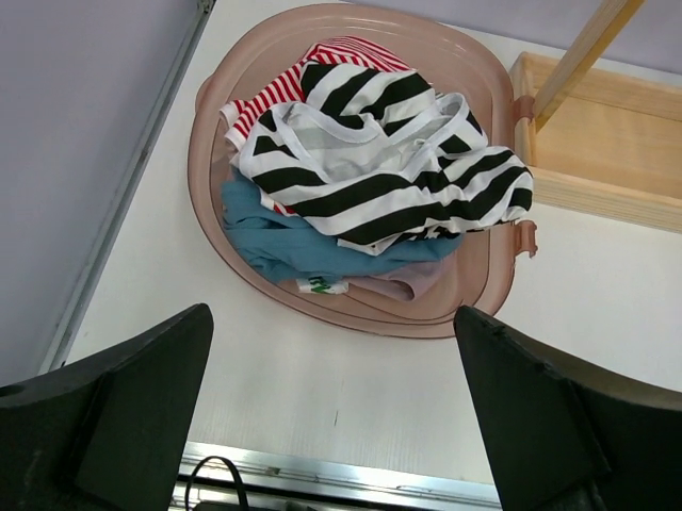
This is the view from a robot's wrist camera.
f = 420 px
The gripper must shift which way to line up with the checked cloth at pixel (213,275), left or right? No checked cloth in view
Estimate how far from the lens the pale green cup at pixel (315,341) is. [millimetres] Not in frame
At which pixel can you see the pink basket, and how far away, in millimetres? (205,149), 412 mm
